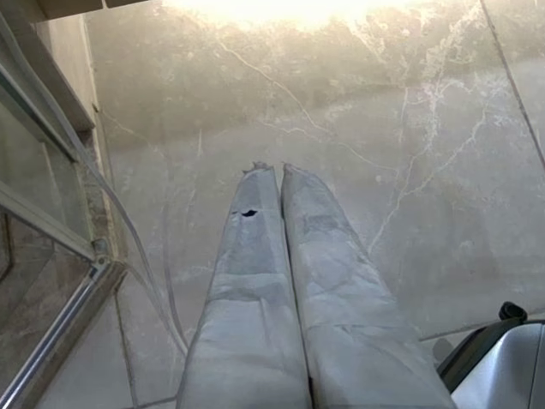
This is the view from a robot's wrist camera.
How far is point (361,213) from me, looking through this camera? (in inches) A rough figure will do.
Point (361,213) has a depth from the camera of 25 inches.
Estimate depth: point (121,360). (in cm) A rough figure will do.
Point (121,360) is at a depth of 58 centimetres.
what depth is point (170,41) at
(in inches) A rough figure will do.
Looking through the camera, point (170,41) is about 27 inches away.
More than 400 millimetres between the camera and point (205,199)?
yes
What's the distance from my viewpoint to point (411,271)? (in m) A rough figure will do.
The z-distance from the camera to point (411,271) is 0.63 metres.
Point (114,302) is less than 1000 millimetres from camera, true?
yes
